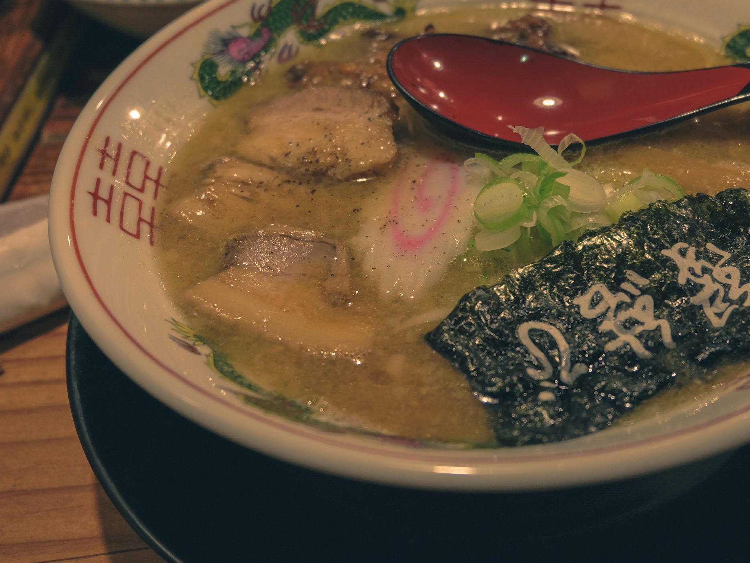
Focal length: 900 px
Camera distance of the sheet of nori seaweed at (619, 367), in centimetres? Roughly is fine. About 19 cm
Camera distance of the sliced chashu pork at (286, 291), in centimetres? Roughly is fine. About 21 cm
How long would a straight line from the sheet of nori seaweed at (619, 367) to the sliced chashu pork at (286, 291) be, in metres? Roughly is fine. About 0.08 m
